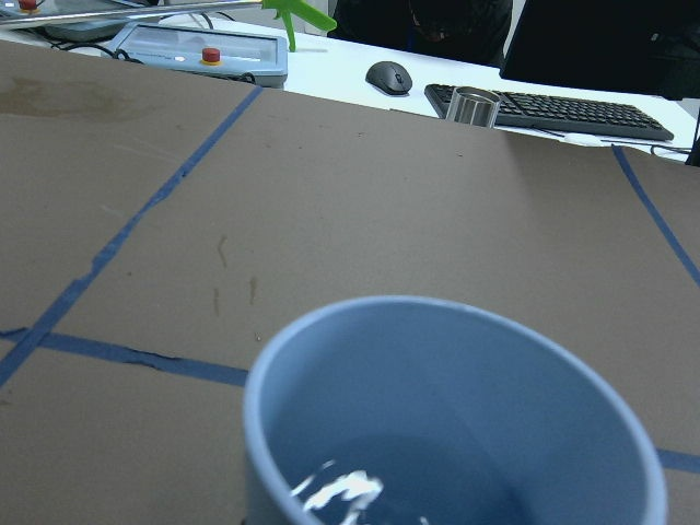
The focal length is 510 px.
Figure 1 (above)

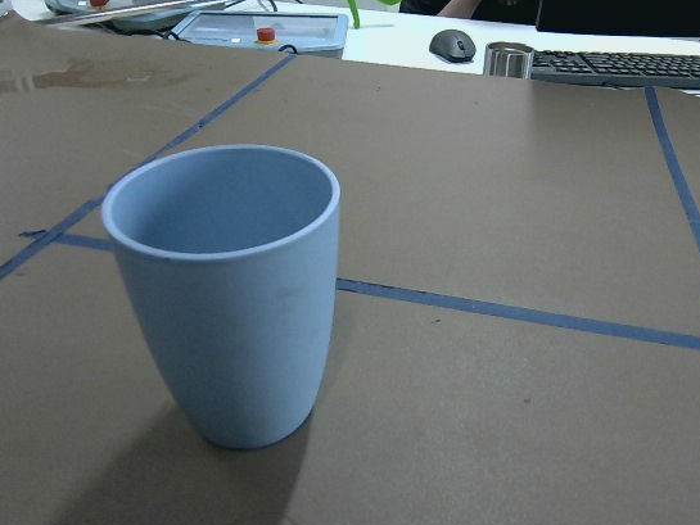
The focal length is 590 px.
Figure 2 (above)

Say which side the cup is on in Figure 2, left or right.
Left.
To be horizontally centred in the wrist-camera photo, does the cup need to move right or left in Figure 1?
Left.
